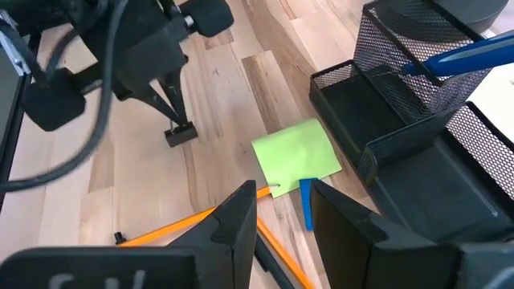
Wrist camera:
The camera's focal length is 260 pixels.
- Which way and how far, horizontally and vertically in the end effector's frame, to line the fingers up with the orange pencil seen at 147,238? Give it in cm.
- left: 11.9 cm / down: 11.3 cm
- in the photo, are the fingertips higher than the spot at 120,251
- yes
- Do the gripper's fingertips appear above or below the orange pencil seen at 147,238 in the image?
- above
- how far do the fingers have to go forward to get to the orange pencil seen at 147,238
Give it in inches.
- 4.1 in
